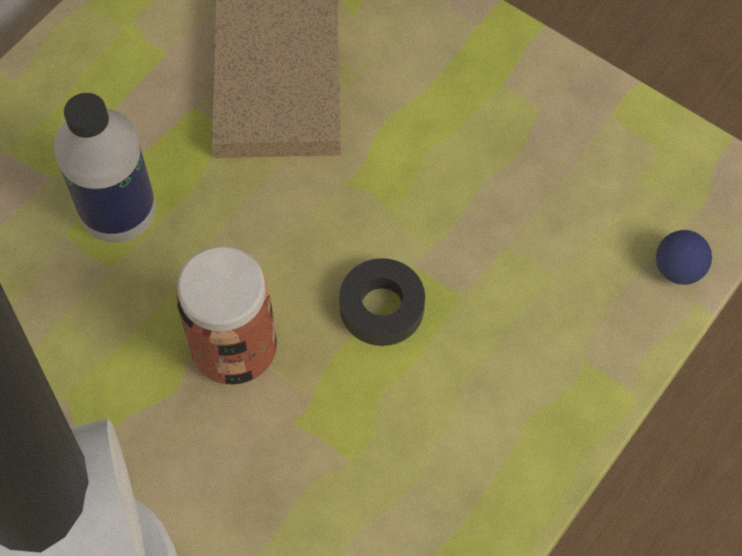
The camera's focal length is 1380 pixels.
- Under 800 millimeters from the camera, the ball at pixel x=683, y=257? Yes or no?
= No.
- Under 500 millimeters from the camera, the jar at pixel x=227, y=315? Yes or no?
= No.
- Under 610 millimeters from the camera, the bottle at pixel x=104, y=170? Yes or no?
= No.
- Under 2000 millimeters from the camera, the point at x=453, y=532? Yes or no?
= Yes.
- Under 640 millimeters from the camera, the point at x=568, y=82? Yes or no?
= No.
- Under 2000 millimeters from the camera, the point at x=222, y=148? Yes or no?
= Yes.
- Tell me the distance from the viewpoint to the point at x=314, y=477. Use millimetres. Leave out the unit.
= 1013
